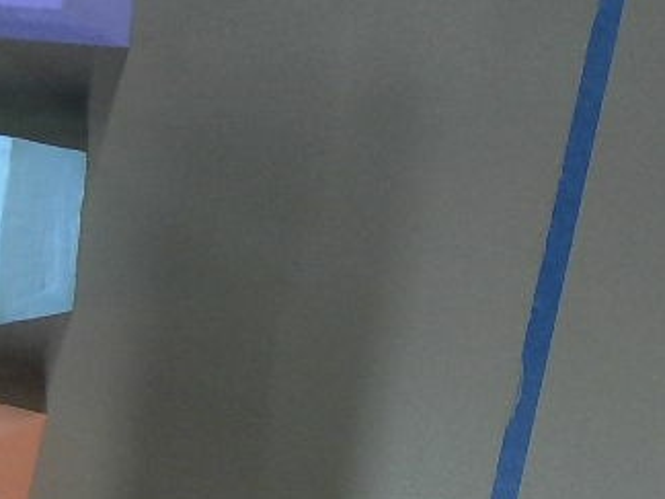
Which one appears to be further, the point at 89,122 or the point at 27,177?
the point at 89,122

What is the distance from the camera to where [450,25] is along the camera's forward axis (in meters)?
0.360

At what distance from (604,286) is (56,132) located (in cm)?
22.1

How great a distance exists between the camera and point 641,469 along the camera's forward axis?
13.93 inches

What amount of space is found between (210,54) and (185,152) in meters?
0.039

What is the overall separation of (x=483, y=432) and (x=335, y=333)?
6.8 centimetres

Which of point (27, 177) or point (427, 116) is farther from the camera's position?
point (427, 116)

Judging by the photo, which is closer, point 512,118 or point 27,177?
point 27,177

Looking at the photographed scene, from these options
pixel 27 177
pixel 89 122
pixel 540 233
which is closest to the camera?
pixel 27 177

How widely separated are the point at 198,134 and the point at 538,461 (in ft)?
0.598

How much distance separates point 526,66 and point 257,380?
6.29 inches

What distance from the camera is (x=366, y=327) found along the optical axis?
368mm

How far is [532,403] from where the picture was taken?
0.359m

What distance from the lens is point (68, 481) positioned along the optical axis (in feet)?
1.269

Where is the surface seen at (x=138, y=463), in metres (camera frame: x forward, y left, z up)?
(0.383, 0.074, -0.083)

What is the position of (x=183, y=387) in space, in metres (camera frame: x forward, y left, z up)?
(0.379, 0.057, -0.053)

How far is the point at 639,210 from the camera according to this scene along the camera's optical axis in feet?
1.153

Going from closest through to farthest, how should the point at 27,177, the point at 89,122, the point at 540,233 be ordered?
the point at 27,177 < the point at 540,233 < the point at 89,122

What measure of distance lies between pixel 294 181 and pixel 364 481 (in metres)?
0.119

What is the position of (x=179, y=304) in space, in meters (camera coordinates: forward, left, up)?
(0.379, 0.058, -0.021)

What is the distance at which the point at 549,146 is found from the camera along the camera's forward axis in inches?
14.01

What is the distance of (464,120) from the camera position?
0.360m

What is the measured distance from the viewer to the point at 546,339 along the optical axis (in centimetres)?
35.8
